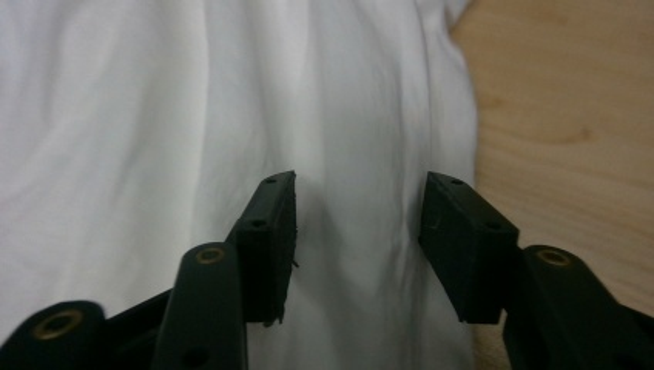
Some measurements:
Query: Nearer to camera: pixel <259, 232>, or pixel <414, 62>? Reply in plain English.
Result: Pixel <259, 232> sits closer.
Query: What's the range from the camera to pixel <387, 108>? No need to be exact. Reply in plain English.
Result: Looks like 12 cm.
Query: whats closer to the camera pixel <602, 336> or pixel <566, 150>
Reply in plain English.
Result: Pixel <602, 336> is closer.
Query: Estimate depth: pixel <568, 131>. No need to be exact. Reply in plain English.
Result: That's 12 cm.
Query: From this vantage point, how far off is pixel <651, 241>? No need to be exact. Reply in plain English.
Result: I'd say 11 cm.
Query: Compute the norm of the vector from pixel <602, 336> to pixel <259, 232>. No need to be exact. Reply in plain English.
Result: The distance is about 6 cm.
